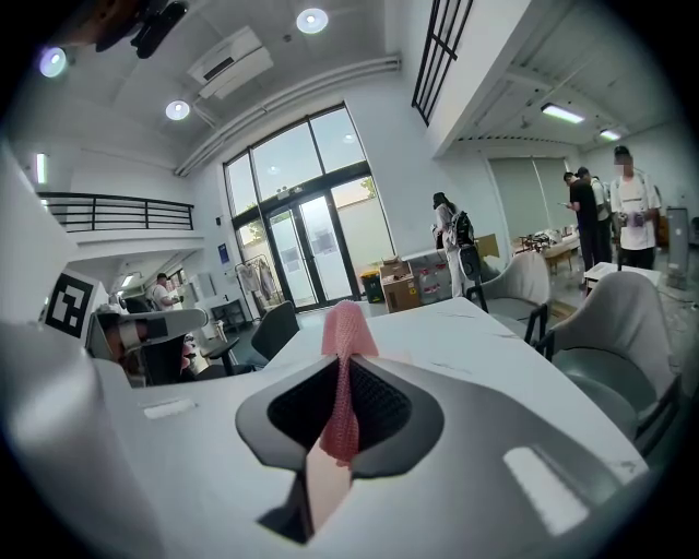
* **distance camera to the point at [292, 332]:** 118 cm.
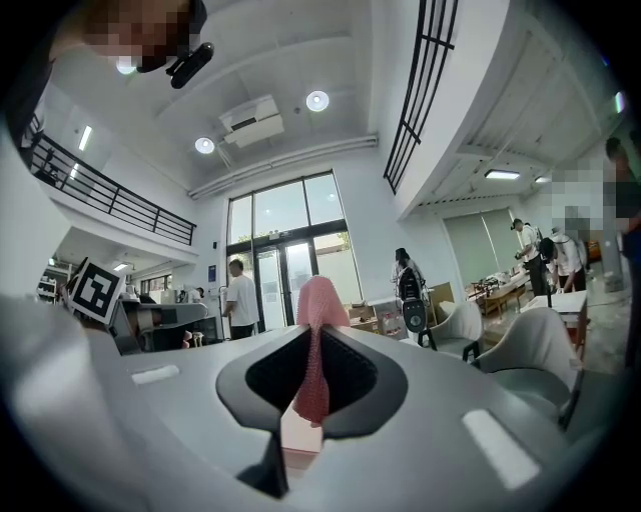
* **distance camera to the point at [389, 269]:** 294 cm.
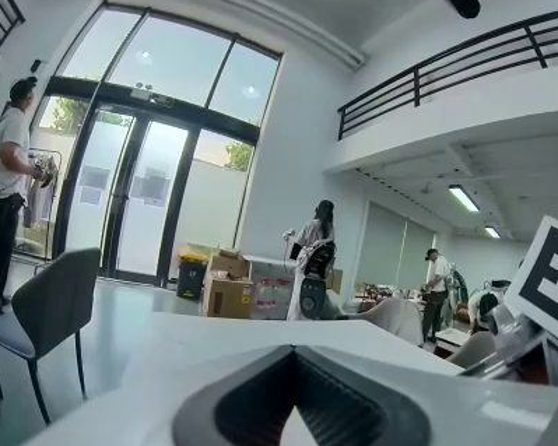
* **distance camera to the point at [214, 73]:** 298 cm.
